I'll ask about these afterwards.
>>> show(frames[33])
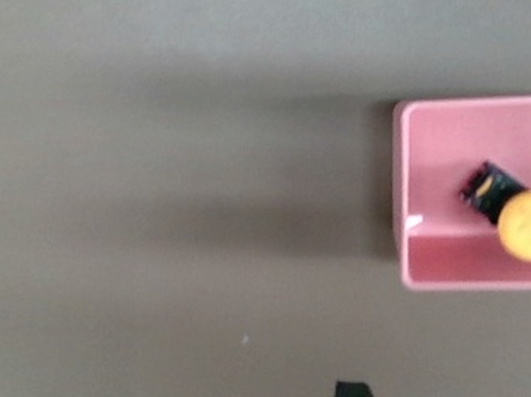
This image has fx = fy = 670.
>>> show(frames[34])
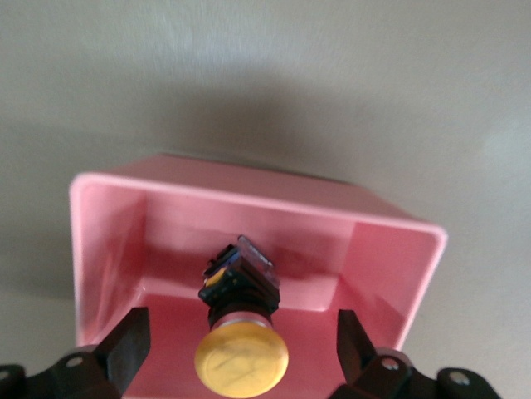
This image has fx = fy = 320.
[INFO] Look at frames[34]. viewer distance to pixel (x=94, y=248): 12.7 cm
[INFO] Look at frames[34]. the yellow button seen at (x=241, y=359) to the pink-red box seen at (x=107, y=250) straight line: 7.4 cm
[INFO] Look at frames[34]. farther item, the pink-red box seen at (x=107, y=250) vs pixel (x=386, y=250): pixel (x=386, y=250)
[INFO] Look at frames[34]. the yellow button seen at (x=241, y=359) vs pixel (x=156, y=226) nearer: the yellow button seen at (x=241, y=359)
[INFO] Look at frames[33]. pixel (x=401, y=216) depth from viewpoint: 40.6 cm
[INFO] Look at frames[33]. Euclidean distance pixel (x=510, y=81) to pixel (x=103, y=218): 28.5 cm
